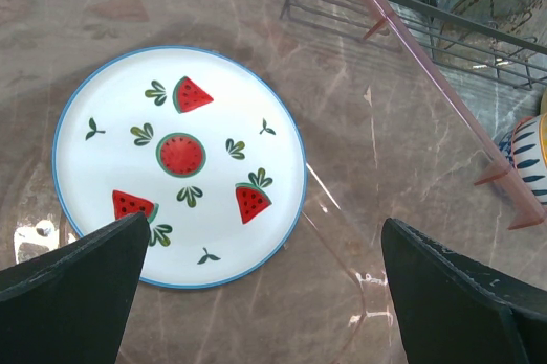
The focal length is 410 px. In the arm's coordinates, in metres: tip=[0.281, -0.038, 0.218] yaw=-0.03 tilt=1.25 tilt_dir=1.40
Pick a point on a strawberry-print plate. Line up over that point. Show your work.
Strawberry-print plate: at (172, 135)
Where the gripper would land: (173, 274)
Error right in the picture ≈ -0.013 m
Error up in the picture ≈ 0.115 m
Picture right, in the arm's axes = (cos(yaw), sin(yaw)) = (cos(-0.03), sin(-0.03)) = (1.000, -0.030)
Picture up, in the arm's axes = (-sin(yaw), cos(yaw)) = (0.030, 1.000)
Move = error right × picture right + error up × picture up = -0.013 × (1.000, -0.030) + 0.115 × (0.030, 1.000) = (-0.010, 0.115) m
New position = tip + move = (0.281, -0.038) + (-0.010, 0.115) = (0.271, 0.077) m
Length of the move = √((-0.010)² + 0.115²) = 0.115 m
Lined up already (within 0.02 m)? 0.115 ≥ 0.02, so no
